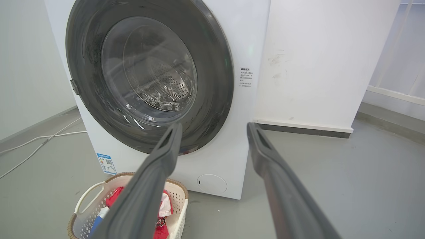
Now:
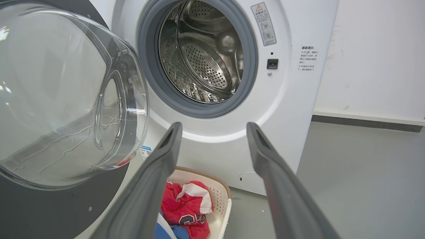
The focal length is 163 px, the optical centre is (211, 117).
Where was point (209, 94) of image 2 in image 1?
[171, 103]
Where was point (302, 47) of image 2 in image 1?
[241, 69]
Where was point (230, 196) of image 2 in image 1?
[187, 199]
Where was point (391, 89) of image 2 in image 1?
[324, 103]
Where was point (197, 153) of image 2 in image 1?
hidden
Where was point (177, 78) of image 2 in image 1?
[141, 89]
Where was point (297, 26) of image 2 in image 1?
[236, 52]
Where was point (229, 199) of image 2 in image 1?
[186, 202]
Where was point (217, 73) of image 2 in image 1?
[181, 85]
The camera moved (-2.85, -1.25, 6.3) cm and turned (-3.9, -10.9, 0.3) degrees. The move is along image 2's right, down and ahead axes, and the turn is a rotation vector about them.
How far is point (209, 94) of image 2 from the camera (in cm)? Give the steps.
Match in image 1: (171, 103)
Lens distortion: small
With the camera's turn undone = (171, 103) rotated by (3.9, 10.9, -0.3) degrees = (203, 92)
Disparity in x = 203 - 209 = -6 px, too small to triangulate
Depth ~ 83.4 cm
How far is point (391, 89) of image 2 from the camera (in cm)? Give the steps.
Match in image 1: (324, 103)
Lens distortion: too large to triangulate
Depth ~ 76.6 cm
